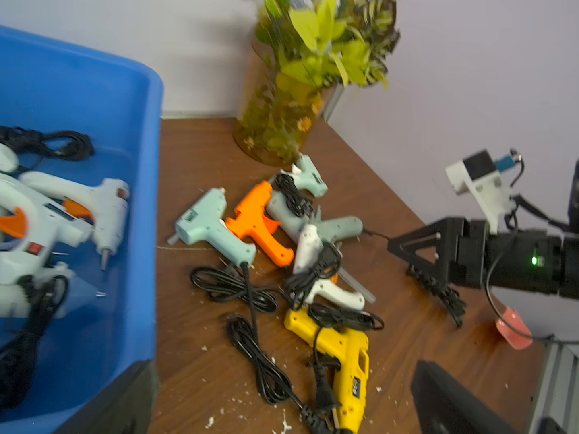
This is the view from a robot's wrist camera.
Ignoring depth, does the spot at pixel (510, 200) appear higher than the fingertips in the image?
Yes.
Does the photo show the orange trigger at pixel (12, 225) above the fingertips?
Yes.
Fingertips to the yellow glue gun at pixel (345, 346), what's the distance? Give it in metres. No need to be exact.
My estimate: 0.27 metres.
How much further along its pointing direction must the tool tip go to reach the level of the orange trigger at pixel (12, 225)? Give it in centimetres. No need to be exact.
About 15 centimetres, forward only.
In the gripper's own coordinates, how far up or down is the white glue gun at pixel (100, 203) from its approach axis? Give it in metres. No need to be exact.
For the arm to point straight at the white glue gun at pixel (100, 203), its up/down shift in the gripper's frame is 0.05 metres down.
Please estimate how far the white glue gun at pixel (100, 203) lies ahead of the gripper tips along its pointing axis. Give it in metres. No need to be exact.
Close to 0.23 metres.
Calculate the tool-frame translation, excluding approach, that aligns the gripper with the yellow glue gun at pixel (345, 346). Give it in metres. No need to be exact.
In the gripper frame, pointing the fingers straight at the yellow glue gun at pixel (345, 346) calls for a shift of 0.08 metres to the right and 0.20 metres down.
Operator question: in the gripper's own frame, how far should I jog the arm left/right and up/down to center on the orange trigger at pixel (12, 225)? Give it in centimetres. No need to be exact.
The in-plane displacement from the gripper axis to the orange trigger at pixel (12, 225) amounts to 24 centimetres to the left and 3 centimetres down.
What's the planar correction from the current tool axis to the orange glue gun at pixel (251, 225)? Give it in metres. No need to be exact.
It's 0.04 metres to the left and 0.11 metres down in the gripper's frame.
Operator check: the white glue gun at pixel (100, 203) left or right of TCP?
Left!
